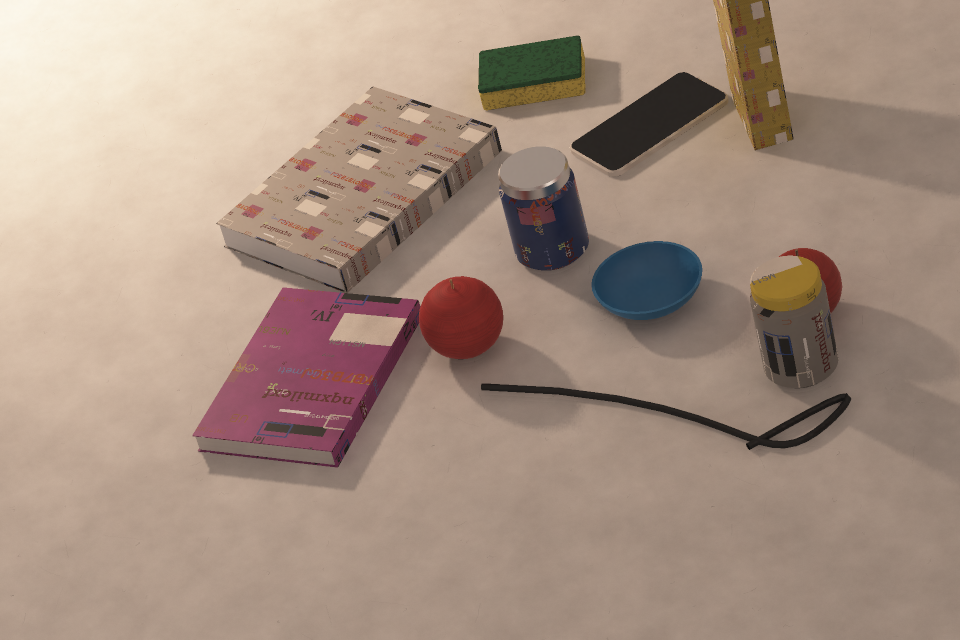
By my estimate, the bowl @ (647, 280) is 308 centimetres from the camera.
The bowl @ (647, 280) and the sponge @ (531, 73) sit about 35 centimetres from each other.
Looking through the camera, the phone @ (648, 124) is about 327 centimetres away.
From where the picture was taken, the sponge @ (531, 73) is about 334 centimetres away.
The estimated depth of the spot at pixel (329, 303) from the camera is 313 centimetres.
The distance between the lens and the spot at pixel (283, 313) is 313 centimetres.
